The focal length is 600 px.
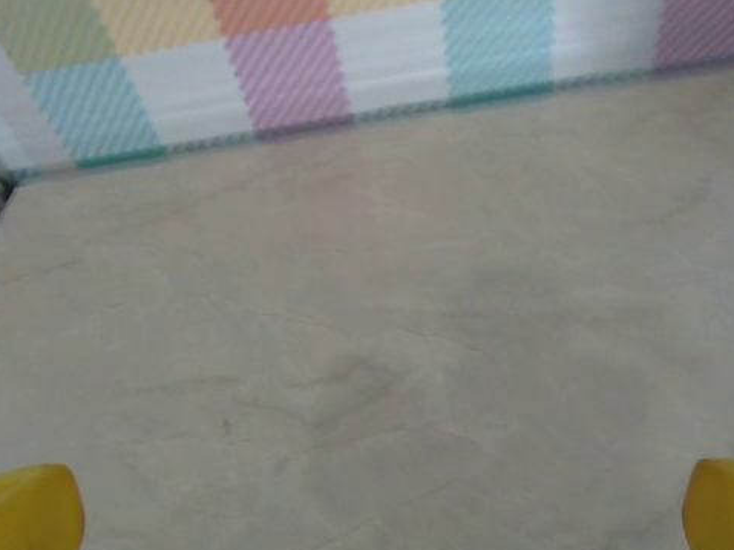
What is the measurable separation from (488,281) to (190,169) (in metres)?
0.273

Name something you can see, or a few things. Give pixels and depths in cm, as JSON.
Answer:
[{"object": "table", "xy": [402, 359], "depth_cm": 34.1}]

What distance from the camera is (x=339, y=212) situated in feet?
1.422

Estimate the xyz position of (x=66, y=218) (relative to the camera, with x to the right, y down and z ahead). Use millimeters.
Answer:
(-242, -46, 484)

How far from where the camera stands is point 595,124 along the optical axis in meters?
0.450

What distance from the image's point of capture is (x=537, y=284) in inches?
14.16

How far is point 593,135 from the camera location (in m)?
0.442

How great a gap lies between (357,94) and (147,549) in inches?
14.77

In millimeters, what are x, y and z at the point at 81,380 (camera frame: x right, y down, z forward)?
(-175, 65, 370)

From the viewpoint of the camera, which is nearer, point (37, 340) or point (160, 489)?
point (160, 489)

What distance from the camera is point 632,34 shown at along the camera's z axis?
48.1 centimetres

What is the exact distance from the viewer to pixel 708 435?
28.2 cm

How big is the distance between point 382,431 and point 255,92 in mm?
322

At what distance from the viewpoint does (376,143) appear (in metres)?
0.480

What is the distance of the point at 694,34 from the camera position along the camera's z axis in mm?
483

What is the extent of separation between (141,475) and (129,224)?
214 millimetres

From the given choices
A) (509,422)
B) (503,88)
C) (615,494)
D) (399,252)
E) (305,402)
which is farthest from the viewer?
(503,88)

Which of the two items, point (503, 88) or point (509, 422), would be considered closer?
point (509, 422)
